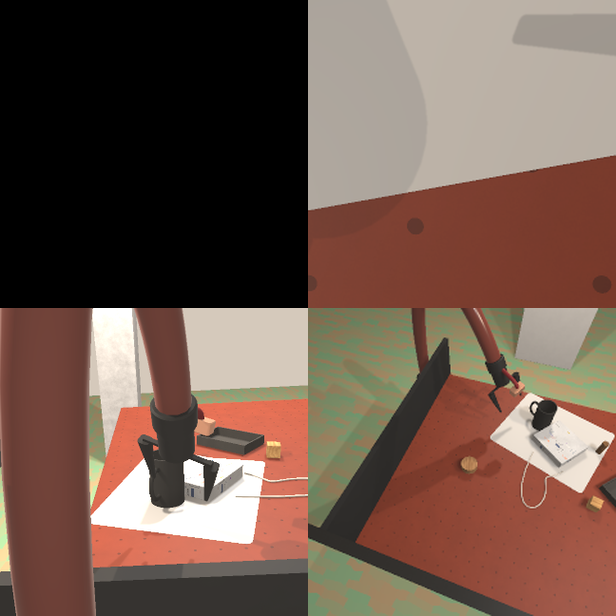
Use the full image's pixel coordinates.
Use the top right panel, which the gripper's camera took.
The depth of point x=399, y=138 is 0.197 meters.
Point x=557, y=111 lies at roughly 0.190 meters from the camera.
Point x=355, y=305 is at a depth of 0.207 meters.
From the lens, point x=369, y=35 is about 0.193 meters away.
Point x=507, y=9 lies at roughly 0.187 meters from the camera.
